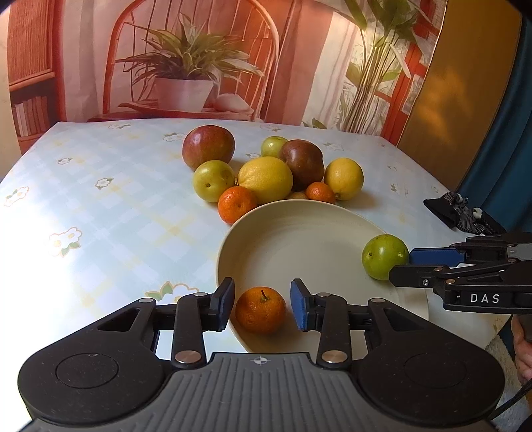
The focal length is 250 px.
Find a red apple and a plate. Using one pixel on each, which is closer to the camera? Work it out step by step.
Red apple: at (207, 143), depth: about 28.5 cm
Plate: at (315, 242), depth: about 25.4 cm
Depths: 25.4 < 28.5
Closer to the camera: plate
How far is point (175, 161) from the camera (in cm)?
33.0
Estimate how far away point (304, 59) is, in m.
0.52
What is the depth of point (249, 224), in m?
0.23
